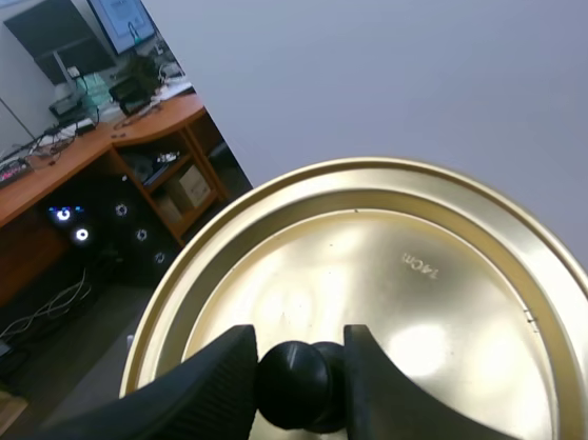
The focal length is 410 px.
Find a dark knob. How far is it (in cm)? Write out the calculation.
Location: (298, 376)
Edge pixels: (299, 342), (299, 427)
Apparent size = 427 - 342 = 85 px
Real size: about 2.2 cm
Depth = focal length * real size / apparent size = 410 * 2.2 / 85 = 10.6 cm
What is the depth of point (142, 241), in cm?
217.0
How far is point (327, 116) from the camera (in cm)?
44.9
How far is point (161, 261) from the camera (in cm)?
224.9
